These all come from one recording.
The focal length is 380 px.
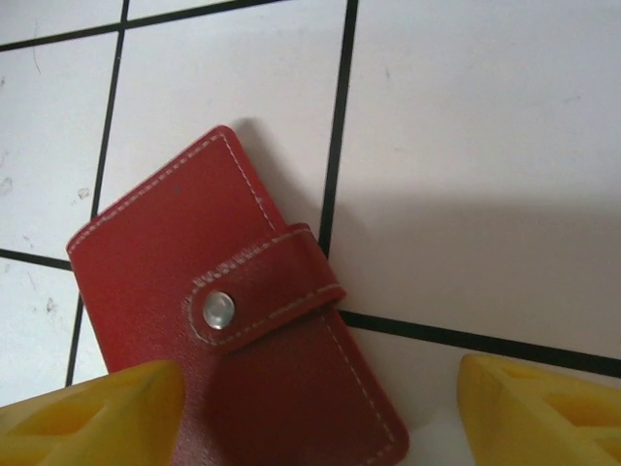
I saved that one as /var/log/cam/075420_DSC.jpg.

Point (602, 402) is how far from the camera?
0.067 m
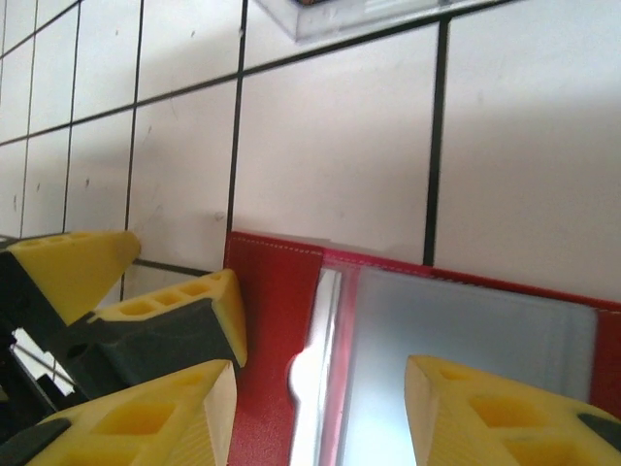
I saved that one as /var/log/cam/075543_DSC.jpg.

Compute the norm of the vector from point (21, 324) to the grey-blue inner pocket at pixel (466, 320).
0.212 m
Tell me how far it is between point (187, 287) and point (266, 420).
0.067 m
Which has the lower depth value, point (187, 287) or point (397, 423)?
Point (397, 423)
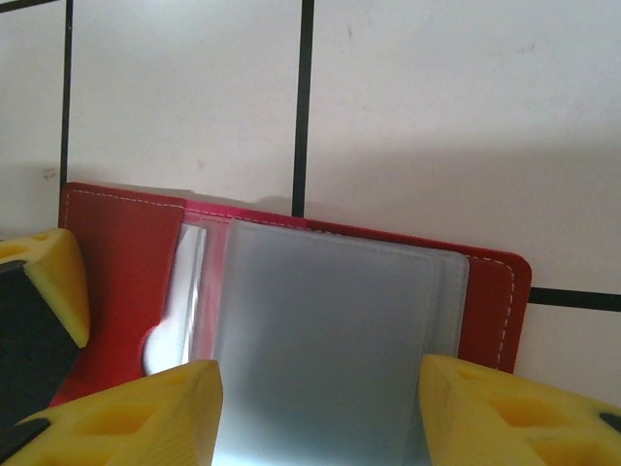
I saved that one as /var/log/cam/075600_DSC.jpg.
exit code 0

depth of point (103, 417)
0.070 m
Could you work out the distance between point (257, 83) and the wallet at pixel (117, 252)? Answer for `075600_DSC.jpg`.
0.075 m
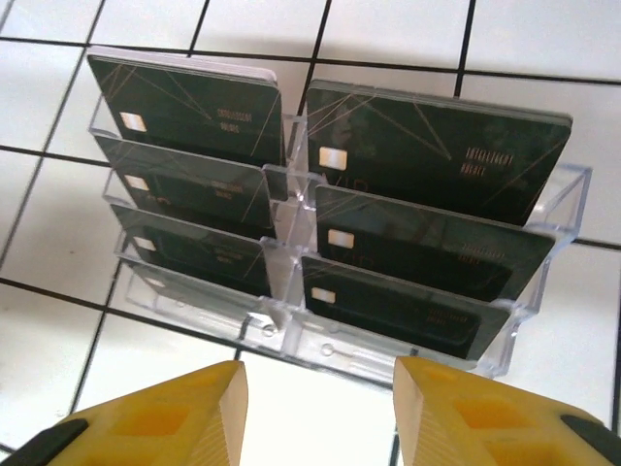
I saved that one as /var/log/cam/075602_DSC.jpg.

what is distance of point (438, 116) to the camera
0.125 m
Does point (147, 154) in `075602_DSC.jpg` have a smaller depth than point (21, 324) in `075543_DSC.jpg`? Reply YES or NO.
YES
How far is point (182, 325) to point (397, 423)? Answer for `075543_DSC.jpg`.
0.079 m
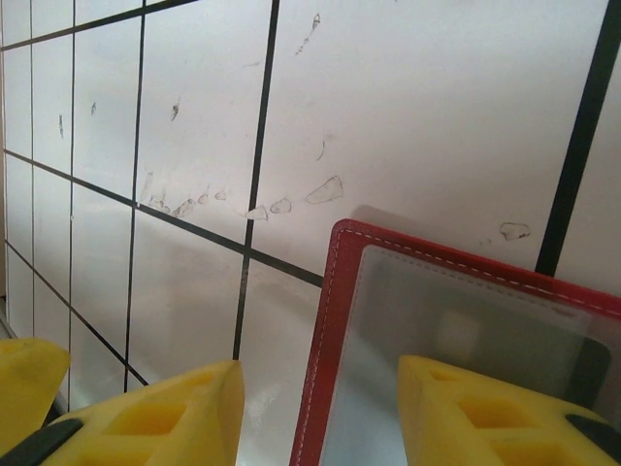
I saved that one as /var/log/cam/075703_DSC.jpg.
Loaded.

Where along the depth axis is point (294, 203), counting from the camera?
0.134 m
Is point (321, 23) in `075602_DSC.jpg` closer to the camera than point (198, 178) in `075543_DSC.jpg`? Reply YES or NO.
NO
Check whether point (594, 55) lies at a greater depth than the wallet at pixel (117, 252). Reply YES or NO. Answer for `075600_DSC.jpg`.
NO
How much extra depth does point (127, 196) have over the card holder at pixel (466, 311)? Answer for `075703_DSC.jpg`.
0.126 m
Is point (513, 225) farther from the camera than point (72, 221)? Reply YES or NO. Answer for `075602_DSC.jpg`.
NO
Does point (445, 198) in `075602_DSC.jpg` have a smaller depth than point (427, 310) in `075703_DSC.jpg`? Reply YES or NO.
NO
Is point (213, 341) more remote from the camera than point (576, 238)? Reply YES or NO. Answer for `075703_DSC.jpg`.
YES
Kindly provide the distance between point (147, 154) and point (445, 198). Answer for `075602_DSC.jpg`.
0.128 m
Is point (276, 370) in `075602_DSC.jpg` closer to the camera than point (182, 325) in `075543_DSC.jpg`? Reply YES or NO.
NO
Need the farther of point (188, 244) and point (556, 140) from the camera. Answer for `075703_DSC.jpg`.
Point (188, 244)
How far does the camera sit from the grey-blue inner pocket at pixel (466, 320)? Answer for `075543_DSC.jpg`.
0.118 m
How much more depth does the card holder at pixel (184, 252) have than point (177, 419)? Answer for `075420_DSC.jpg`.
0.021 m
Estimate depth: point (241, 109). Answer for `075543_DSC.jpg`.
0.186 m
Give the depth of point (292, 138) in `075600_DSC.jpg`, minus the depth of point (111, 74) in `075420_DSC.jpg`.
-0.040 m
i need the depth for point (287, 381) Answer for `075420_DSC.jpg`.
0.098 m
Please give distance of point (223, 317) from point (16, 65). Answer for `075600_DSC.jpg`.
0.146 m
